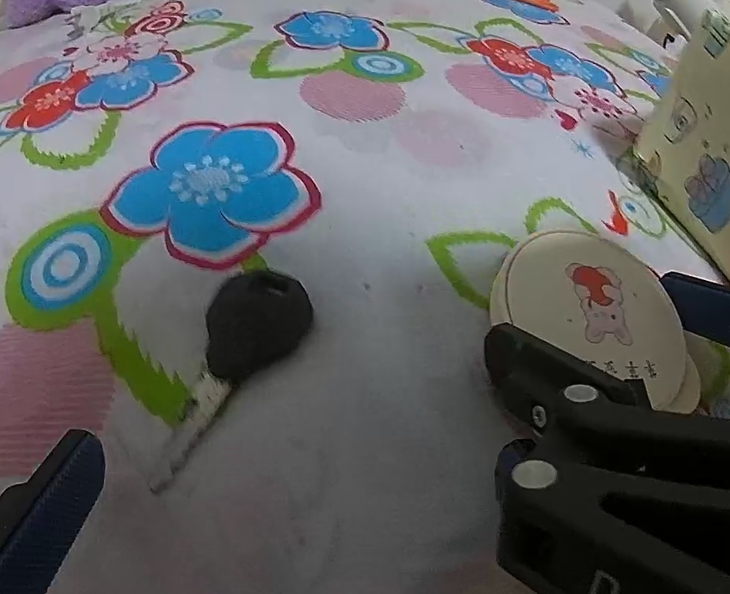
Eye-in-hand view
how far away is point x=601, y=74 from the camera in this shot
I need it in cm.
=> About 30cm from the camera.
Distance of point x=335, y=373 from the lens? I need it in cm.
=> Looks like 13cm.
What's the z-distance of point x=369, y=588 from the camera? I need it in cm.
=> I'd estimate 10cm.
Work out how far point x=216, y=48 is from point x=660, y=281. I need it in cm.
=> I get 27cm.
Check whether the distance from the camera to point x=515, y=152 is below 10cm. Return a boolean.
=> false
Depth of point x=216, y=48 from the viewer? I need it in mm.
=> It's roughly 260mm from the lens.
